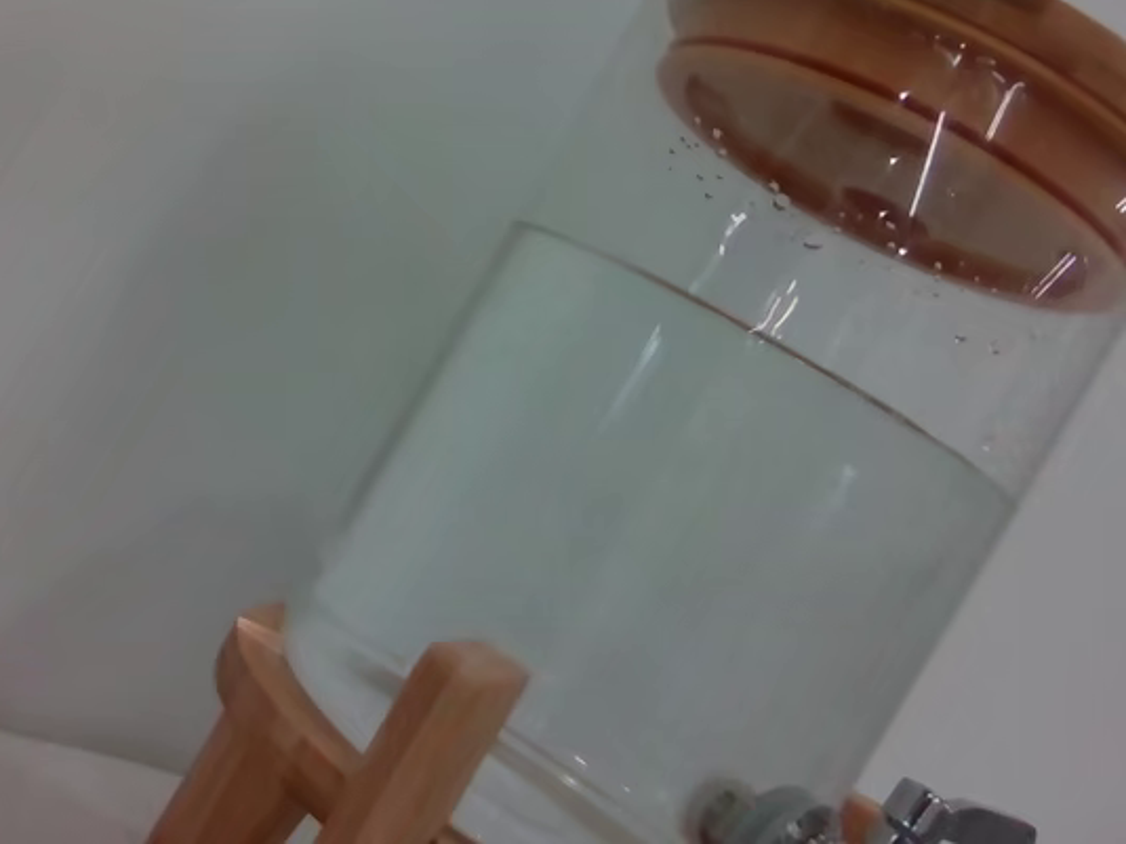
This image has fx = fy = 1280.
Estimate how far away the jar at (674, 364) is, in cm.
30.4
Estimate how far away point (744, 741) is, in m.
0.29
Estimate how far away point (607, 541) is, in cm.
29.1
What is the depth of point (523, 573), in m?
0.30
